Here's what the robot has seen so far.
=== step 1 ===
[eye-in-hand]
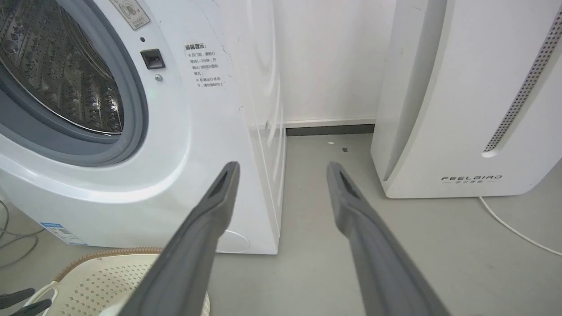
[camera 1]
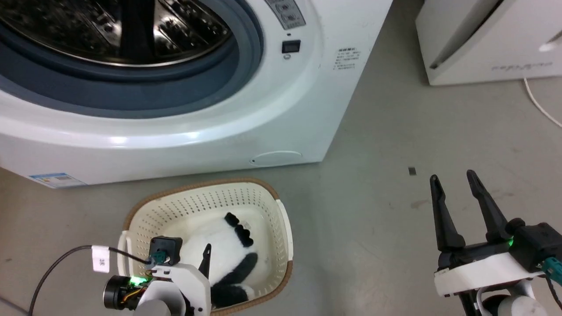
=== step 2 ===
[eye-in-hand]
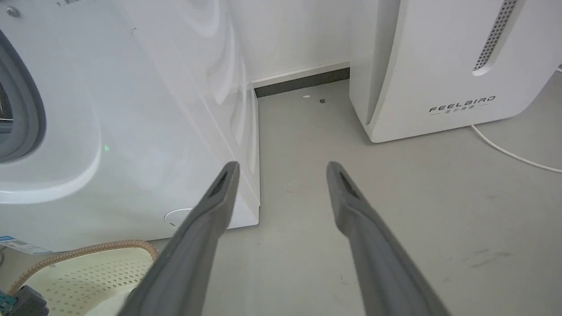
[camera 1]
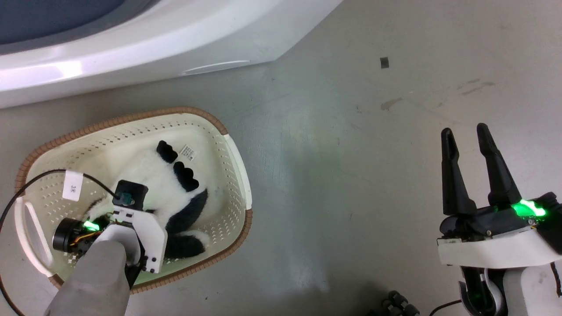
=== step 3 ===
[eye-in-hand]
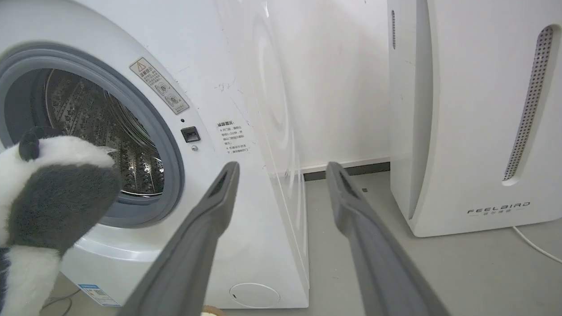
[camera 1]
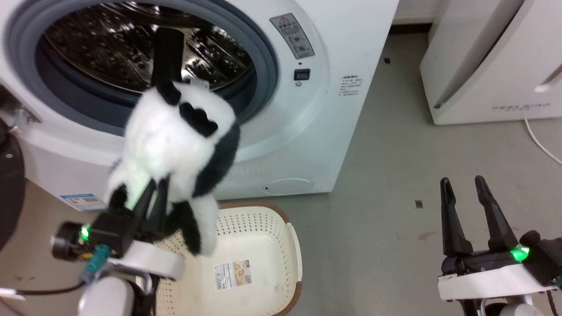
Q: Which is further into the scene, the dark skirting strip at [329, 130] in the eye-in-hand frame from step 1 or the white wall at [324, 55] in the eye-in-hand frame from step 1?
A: The dark skirting strip.
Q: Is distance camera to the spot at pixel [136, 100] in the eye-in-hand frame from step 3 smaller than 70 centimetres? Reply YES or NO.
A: YES.
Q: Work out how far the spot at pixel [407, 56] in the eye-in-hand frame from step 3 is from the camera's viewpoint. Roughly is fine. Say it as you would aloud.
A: Forty-four centimetres.
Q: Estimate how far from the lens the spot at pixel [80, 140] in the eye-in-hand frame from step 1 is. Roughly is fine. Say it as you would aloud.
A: Forty-three centimetres.
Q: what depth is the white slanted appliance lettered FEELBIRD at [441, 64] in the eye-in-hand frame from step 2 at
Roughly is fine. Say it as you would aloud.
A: Thirty-nine centimetres.
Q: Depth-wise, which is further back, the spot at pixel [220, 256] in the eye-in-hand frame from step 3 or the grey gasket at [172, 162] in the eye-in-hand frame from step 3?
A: The spot at pixel [220, 256] in the eye-in-hand frame from step 3.
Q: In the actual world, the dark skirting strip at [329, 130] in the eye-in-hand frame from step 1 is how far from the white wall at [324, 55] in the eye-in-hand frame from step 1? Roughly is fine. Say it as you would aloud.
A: Thirty centimetres.
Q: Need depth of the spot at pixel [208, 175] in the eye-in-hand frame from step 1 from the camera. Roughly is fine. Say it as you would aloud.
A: Thirty-five centimetres.
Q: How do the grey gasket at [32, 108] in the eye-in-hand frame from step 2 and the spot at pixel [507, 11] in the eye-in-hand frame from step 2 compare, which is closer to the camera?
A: The grey gasket at [32, 108] in the eye-in-hand frame from step 2.
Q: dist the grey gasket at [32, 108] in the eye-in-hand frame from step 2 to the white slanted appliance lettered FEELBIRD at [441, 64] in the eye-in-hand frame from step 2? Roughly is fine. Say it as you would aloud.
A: Sixty-one centimetres.
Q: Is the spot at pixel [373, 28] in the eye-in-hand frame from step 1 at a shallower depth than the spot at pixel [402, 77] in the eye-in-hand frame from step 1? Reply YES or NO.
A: NO.
